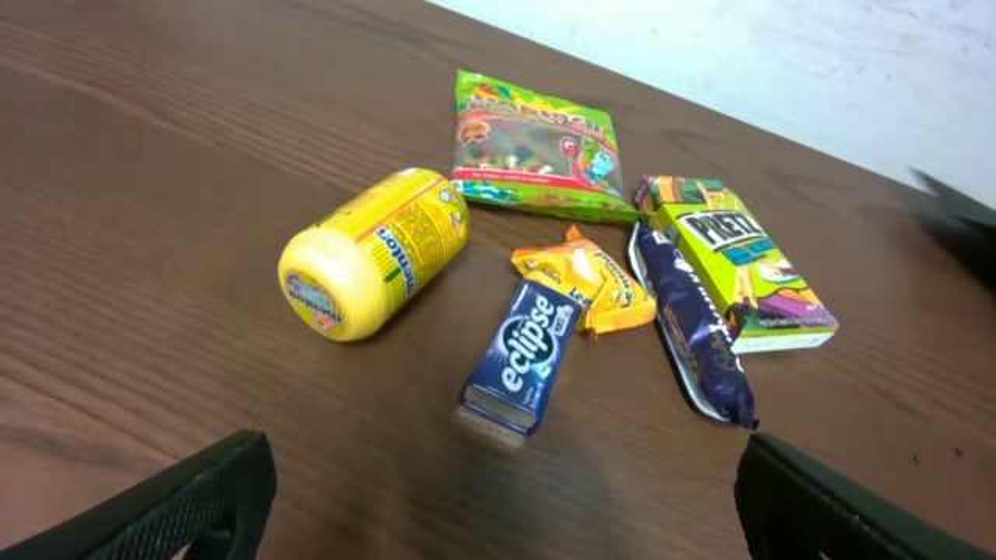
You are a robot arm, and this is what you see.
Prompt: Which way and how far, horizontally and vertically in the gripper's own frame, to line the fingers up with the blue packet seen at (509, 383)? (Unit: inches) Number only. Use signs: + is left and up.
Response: -0.2, -2.9

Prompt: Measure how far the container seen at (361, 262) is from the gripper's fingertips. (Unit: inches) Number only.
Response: 5.8

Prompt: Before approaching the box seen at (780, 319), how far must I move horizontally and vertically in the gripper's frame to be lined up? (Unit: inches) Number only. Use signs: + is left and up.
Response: -6.6, -3.2

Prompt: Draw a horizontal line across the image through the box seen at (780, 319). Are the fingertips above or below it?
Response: below

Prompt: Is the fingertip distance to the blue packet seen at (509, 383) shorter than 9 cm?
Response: no

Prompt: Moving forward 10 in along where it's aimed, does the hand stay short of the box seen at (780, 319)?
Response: no

